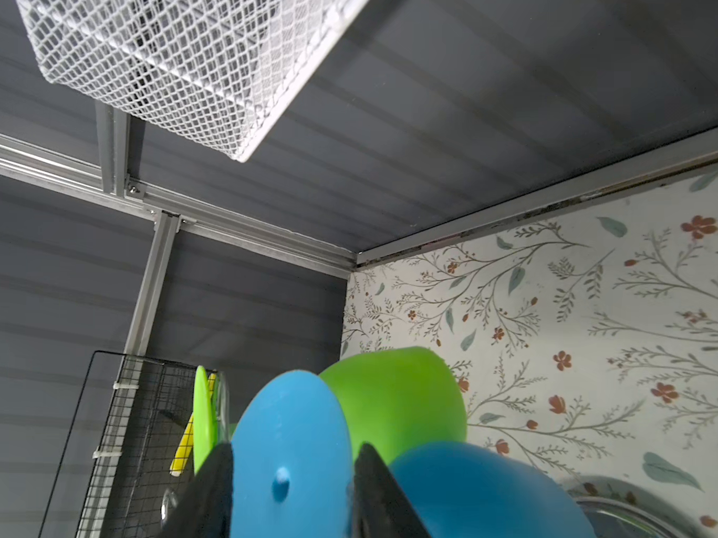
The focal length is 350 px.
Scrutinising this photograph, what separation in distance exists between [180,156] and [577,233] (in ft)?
1.57

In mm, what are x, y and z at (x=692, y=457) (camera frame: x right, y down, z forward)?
(235, 127, 312)

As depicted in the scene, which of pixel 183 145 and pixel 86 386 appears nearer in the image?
pixel 183 145

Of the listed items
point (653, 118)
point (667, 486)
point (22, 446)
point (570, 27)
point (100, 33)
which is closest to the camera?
point (100, 33)

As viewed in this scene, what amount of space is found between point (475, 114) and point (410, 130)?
61 mm

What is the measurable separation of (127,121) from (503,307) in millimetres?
475

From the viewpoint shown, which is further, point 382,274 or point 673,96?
point 382,274

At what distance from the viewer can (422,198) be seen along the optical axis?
524 millimetres

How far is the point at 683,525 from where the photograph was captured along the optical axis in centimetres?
30.7

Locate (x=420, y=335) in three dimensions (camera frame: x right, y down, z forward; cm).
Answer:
(8.3, 9.1, 54.8)

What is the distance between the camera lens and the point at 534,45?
0.29m

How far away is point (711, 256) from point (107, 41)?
42.5cm

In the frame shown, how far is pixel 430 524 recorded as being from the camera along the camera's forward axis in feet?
0.52

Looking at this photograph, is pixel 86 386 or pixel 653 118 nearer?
pixel 653 118

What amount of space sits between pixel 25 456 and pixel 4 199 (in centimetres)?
35.2

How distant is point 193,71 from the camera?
138mm

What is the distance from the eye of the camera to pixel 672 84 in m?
0.32

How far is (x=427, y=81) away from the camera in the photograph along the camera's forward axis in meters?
0.32

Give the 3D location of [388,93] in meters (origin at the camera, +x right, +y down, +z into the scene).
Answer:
(0.024, -0.152, 0.333)

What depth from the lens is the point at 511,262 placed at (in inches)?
18.08

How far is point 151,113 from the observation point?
0.17 meters

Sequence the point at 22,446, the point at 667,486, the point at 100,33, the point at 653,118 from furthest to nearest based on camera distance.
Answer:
the point at 22,446 > the point at 653,118 > the point at 667,486 > the point at 100,33

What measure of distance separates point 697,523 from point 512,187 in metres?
0.32
